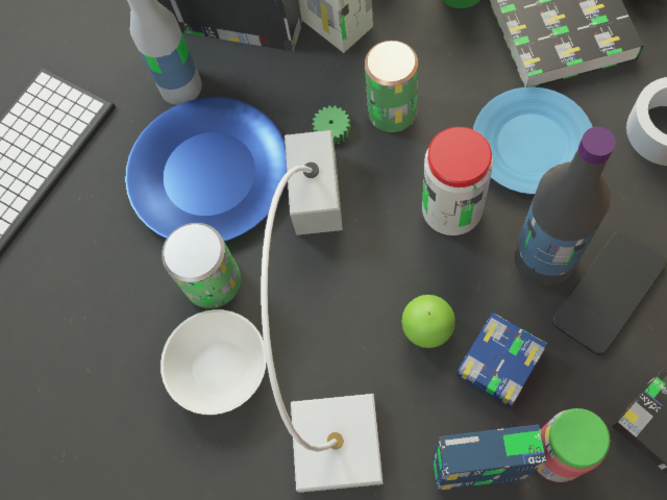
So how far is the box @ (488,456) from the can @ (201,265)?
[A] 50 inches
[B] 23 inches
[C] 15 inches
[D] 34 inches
[C]

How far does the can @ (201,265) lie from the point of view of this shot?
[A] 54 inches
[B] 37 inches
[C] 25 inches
[B]

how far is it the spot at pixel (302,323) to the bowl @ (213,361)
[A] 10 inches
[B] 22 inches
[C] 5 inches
[C]

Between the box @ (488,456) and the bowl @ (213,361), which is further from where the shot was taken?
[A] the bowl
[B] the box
[A]

